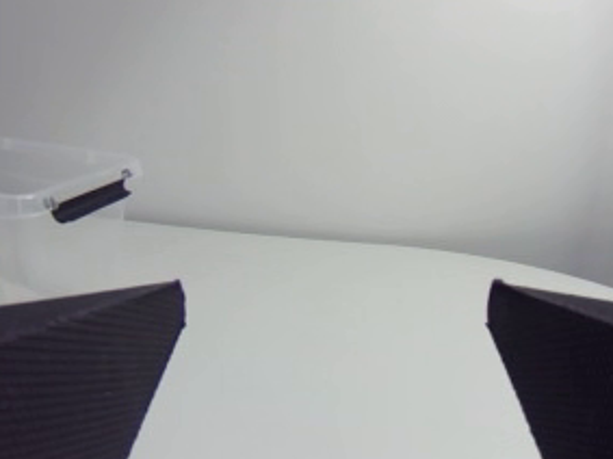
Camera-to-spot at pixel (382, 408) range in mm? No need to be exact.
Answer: ~410 mm.
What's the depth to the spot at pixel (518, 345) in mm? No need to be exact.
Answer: ~89 mm.
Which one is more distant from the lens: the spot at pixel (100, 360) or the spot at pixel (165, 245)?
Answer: The spot at pixel (165, 245).
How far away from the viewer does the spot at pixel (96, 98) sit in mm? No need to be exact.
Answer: ~781 mm.
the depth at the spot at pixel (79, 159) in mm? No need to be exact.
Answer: ~496 mm.
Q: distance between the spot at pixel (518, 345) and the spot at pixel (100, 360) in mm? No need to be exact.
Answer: ~76 mm.
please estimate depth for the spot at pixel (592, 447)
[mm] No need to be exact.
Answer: ~62 mm.
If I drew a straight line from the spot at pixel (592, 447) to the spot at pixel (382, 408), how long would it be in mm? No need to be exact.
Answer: ~369 mm.
